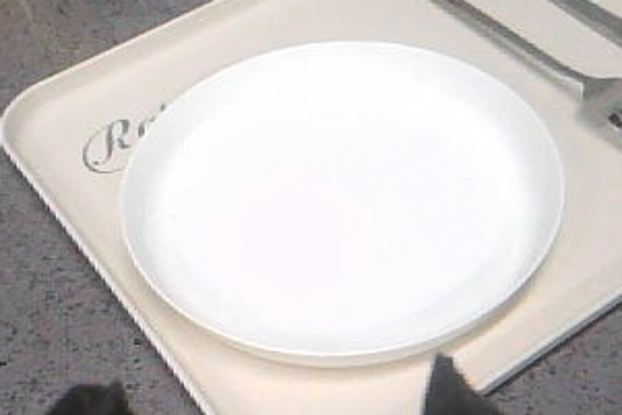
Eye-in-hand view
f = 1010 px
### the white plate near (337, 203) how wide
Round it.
0.18 m

